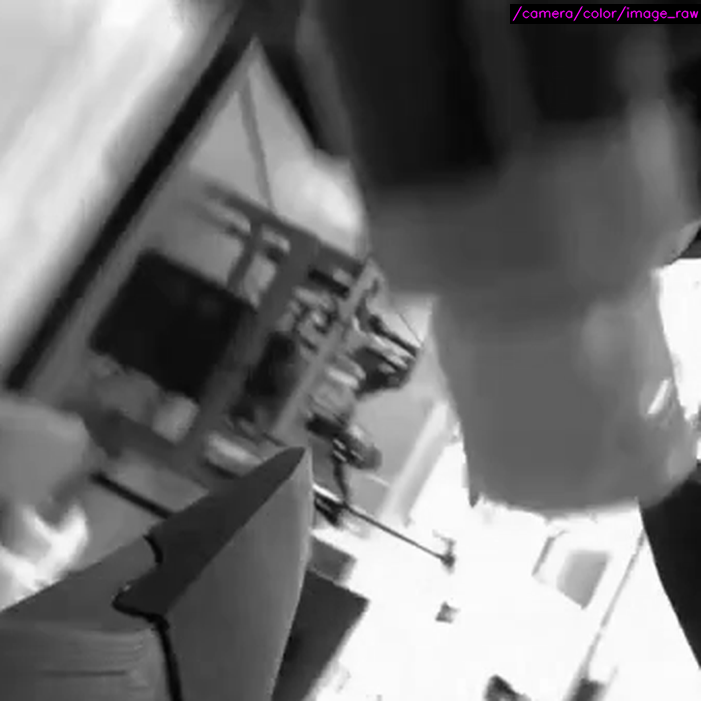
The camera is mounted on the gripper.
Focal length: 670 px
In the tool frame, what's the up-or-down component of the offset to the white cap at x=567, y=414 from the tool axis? up 27 mm
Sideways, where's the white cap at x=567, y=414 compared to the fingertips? right 3 mm
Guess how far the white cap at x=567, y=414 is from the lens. 67 mm
